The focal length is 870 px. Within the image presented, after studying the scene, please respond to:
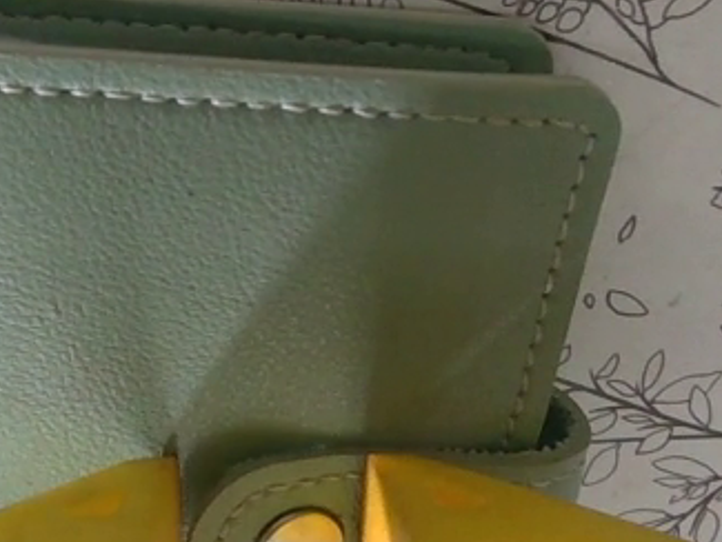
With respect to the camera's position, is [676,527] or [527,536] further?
[676,527]

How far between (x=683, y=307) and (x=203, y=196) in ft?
0.195

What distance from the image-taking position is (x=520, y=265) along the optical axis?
0.084m

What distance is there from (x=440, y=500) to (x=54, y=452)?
0.127ft

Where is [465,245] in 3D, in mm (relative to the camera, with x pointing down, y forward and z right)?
(-3, 82, 9)

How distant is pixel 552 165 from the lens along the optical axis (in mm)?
79

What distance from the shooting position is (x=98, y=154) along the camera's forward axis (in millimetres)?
73

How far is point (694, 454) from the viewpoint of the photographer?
116 mm

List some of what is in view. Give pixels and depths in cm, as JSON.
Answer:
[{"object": "card holder", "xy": [196, 236], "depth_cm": 7.8}]

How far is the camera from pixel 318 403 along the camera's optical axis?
88 millimetres

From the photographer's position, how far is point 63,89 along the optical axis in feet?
0.228

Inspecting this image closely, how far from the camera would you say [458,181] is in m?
0.078

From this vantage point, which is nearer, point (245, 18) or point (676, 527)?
point (245, 18)

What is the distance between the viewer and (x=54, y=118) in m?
0.071

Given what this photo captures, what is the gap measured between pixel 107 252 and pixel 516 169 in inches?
1.48

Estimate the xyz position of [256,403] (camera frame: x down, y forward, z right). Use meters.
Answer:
(0.013, 0.087, -0.010)

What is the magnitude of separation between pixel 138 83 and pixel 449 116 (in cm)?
2.7
